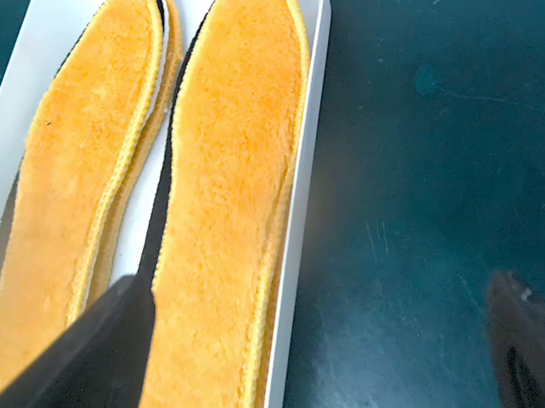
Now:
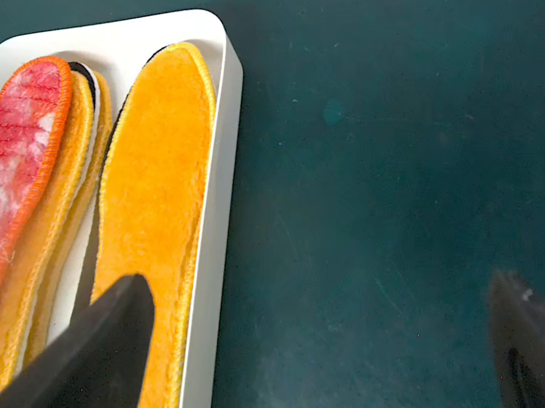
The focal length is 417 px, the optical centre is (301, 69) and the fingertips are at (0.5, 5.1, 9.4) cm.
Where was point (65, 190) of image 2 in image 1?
[134, 119]
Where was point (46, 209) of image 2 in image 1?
[115, 136]
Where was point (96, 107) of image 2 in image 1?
[165, 31]
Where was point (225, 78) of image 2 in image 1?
[322, 16]
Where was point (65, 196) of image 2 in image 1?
[134, 125]
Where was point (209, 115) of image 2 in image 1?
[301, 58]
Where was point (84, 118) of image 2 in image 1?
[153, 42]
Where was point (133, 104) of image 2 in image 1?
[210, 33]
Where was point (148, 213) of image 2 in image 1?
[228, 158]
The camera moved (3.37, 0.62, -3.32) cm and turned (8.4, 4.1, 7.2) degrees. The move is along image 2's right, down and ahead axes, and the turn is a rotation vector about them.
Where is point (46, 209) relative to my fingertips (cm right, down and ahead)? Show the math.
In image 1: (115, 136)
Lens distortion: small, but non-square pixels can throw off triangulation
Estimated depth ≈ 24.2 cm
Right of the camera ≈ -14.9 cm
Down from the camera ≈ 7.6 cm
From the fingertips = (right, down, depth) - fingertips = (-14.9, 7.6, 24.2) - (0.5, 5.1, 9.4) = (-15.4, 2.5, 14.8) cm
If I closed now, would that point be between the fingertips? no
